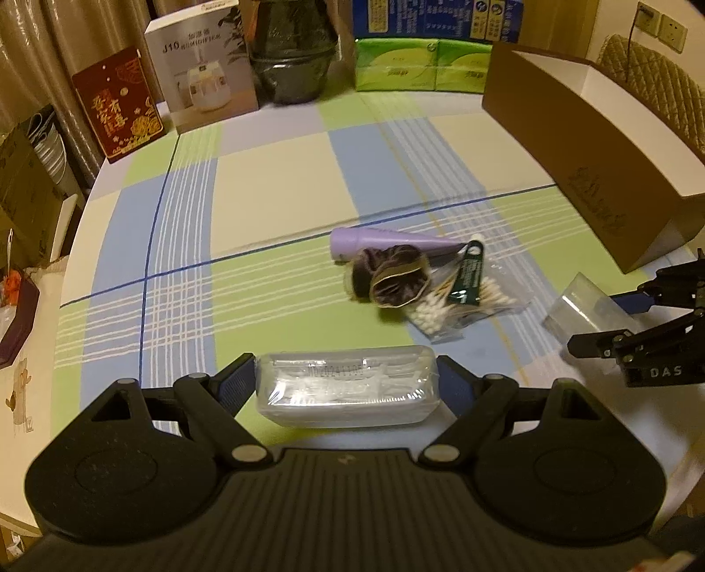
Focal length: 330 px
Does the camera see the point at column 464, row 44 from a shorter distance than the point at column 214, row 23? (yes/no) No
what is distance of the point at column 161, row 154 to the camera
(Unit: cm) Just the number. 40.1
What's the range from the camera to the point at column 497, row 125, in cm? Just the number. 41.6
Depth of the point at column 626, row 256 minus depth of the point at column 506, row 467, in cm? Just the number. 20.1
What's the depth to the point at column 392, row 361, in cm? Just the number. 13.9
